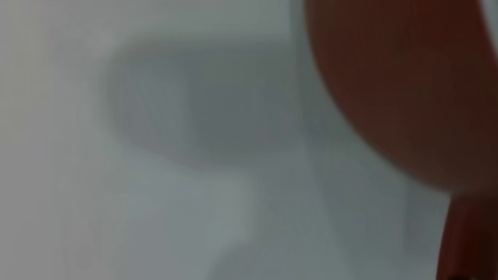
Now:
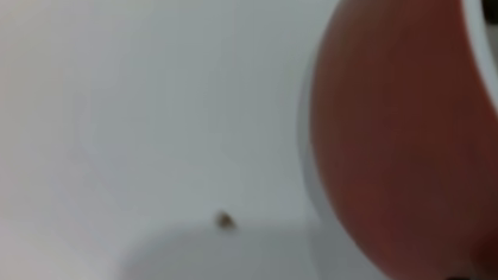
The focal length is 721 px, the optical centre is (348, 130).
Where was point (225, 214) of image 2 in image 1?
out of view
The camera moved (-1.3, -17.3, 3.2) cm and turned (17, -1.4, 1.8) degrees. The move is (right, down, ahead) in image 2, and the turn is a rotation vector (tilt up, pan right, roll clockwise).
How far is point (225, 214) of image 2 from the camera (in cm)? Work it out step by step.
Match in image 1: out of view, so can't triangulate
Estimated depth ~ 16.9 cm
